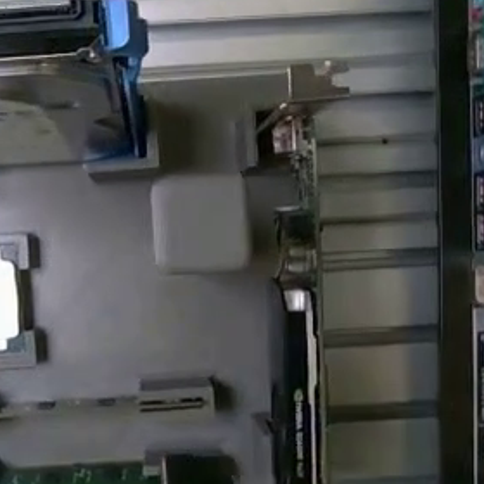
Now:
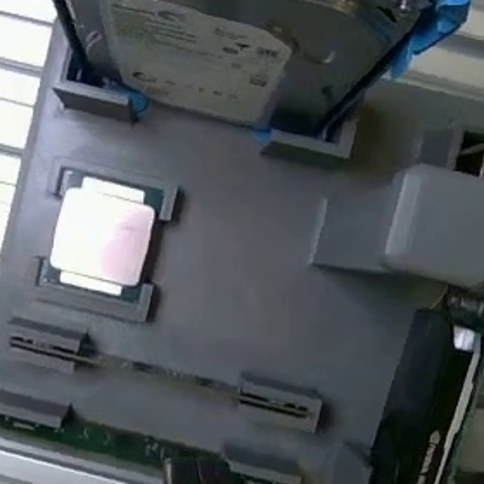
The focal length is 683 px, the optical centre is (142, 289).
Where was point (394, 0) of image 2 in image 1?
[82, 52]
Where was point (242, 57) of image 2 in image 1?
[11, 120]
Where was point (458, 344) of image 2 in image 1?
[294, 306]
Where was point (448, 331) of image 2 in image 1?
[281, 297]
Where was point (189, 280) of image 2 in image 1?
[66, 314]
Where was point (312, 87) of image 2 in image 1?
[88, 123]
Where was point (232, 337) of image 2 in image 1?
[121, 353]
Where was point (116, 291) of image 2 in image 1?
[2, 345]
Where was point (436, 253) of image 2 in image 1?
[193, 252]
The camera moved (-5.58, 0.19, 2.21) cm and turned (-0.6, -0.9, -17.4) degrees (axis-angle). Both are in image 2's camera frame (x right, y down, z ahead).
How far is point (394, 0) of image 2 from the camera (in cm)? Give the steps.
Match in image 1: (82, 52)
Lens distortion: small
With the camera's turn undone = (82, 52) rotated by (0.6, 0.9, 17.4) degrees = (167, 39)
Disparity in x = 167 − 394 = -227 px
Pixels from centre = 167 − 142 = 25 px
Depth = (focal length × move right − pixels from centre × move ahead) ÷ disparity = (683 × (-5.58) − 25 × 2.21) ÷ (-227) = (-3811.14 − 55.25) ÷ (-227) = -3866.39 ÷ (-227) = 17.0 cm
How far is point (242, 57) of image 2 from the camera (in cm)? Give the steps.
Match in image 1: (11, 120)
Lens distortion: small
With the camera's turn undone = (11, 120) rotated by (0.6, 0.9, 17.4) degrees = (79, 83)
Disparity in x = 79 − 242 = -163 px
Pixels from centre = 79 − 142 = -63 px
Depth = (focal length × move right − pixels from centre × move ahead) ÷ disparity = (683 × (-5.58) − (-63) × 2.21) ÷ (-163) = (-3811.14 − (-139.23)) ÷ (-163) = -3671.91 ÷ (-163) = 22.5 cm
